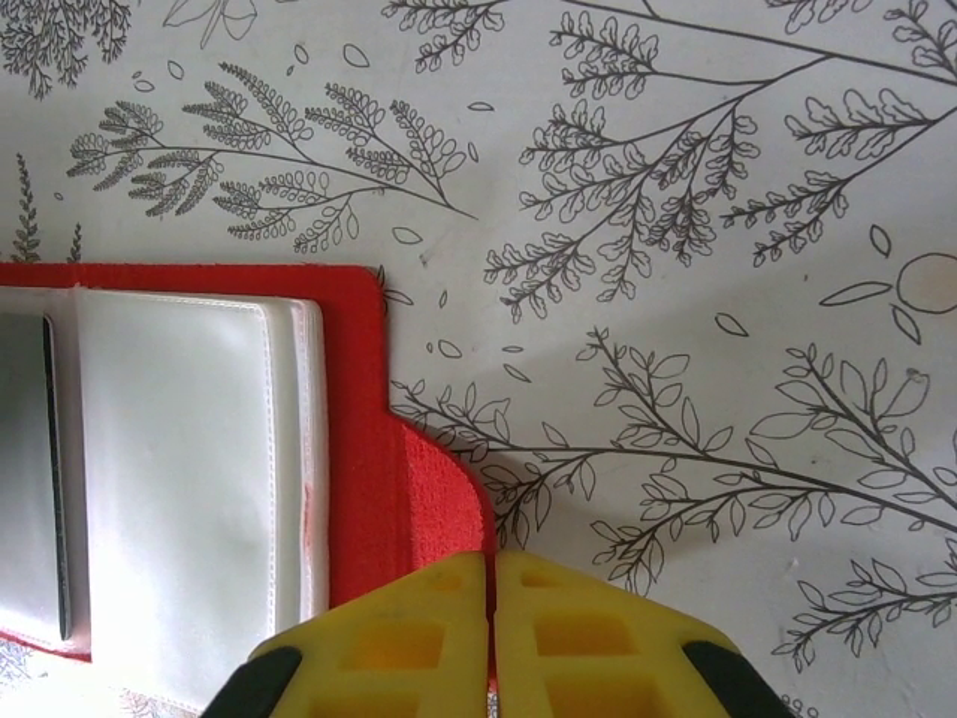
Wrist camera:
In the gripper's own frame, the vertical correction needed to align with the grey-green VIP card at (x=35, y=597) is 0.05 meters down.
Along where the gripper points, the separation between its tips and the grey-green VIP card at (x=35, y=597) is 0.04 meters.
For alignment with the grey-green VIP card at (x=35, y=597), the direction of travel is left.
